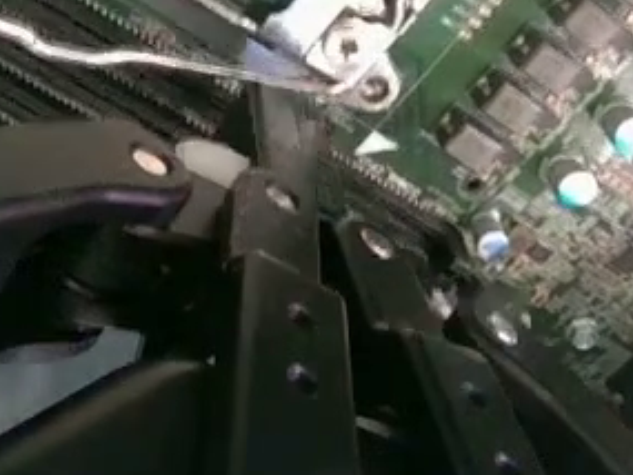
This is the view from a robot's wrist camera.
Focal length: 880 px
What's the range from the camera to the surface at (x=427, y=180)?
18.9 centimeters
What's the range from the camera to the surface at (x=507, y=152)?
18.4 centimeters
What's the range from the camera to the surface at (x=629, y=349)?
22.6 centimeters
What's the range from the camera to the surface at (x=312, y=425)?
8.1 centimeters
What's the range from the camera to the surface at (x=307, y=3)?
15.5 centimeters
